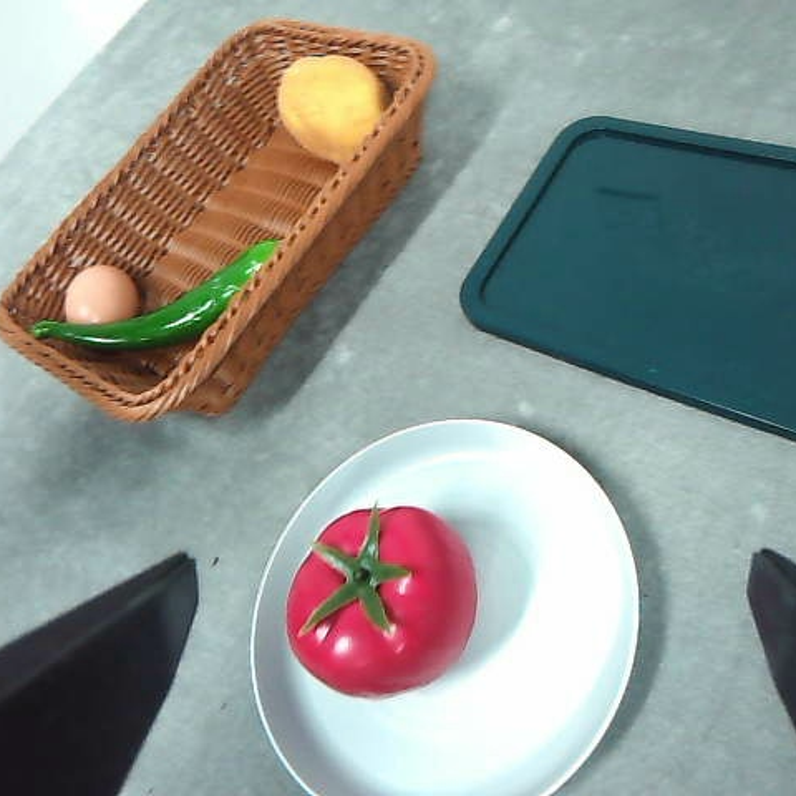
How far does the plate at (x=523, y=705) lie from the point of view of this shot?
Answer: 31.8 cm
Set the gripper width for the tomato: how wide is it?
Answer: 8.1 cm
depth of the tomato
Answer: 30.1 cm
